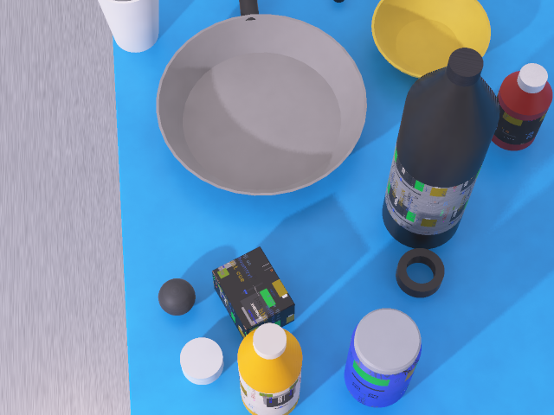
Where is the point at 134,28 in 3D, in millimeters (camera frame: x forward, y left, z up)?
(1235, 166, 208)

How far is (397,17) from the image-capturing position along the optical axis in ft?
4.252

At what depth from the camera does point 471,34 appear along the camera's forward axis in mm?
1282

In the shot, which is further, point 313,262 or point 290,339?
point 313,262

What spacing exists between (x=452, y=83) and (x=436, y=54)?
14.45 inches

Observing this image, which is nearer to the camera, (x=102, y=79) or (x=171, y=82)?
(x=171, y=82)

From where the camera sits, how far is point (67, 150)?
2098 mm

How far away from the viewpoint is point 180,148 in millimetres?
1205

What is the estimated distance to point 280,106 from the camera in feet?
4.109

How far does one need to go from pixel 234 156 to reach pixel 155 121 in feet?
0.345

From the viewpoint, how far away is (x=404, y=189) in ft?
3.535

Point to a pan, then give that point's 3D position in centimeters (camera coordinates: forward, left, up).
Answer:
[260, 104], at (125.4, 1.9, 12.2)

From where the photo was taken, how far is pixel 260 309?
1.092m

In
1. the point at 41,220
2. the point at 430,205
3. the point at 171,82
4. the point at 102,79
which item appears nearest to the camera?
the point at 430,205

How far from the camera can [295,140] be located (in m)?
1.233

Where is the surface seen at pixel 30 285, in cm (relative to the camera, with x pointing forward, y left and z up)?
(197.6, 45.8, -14.6)

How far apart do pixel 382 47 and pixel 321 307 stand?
1.078 ft

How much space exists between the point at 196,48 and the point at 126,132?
0.129 meters
